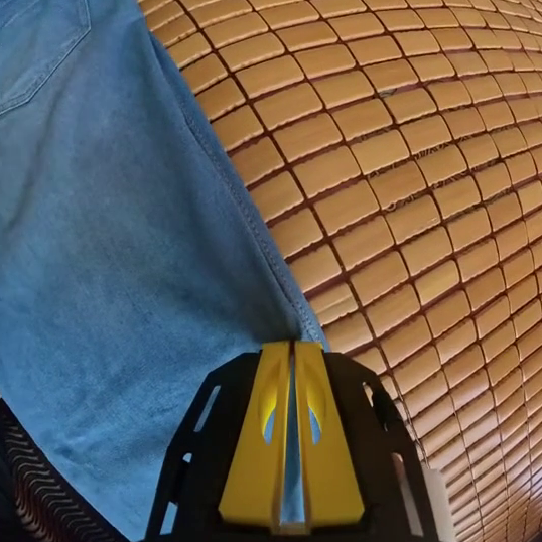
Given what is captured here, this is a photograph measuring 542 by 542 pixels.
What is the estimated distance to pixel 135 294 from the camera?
15.3 cm

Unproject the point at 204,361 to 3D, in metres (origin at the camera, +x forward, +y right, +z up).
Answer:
(0.154, -0.039, -0.050)

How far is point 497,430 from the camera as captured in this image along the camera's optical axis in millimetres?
163

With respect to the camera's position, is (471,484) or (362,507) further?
(471,484)

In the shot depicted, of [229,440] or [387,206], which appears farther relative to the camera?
[387,206]

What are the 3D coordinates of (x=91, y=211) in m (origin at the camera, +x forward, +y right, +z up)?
(0.150, -0.104, 0.040)

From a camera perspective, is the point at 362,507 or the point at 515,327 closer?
the point at 362,507

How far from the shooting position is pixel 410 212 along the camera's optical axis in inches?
6.33

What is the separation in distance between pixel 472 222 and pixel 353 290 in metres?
0.098

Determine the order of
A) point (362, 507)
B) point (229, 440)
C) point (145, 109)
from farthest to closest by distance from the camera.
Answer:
point (145, 109) → point (229, 440) → point (362, 507)

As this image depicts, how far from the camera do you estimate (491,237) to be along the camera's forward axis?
0.535 ft

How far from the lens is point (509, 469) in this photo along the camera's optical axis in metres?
0.160

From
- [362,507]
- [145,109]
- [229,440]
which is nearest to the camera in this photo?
[362,507]

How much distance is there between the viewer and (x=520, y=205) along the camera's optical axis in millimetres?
163

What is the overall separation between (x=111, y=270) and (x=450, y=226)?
0.680 feet

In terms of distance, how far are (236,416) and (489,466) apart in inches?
10.09

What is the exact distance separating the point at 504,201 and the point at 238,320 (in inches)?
7.88

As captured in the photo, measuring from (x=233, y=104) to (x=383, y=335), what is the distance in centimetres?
16.5

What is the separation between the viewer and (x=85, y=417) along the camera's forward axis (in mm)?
156

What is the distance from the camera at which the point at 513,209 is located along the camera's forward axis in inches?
6.34

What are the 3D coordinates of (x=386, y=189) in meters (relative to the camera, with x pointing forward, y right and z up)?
(0.160, 0.067, 0.051)

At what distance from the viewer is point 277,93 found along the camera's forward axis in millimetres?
157

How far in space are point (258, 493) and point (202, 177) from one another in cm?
14.5
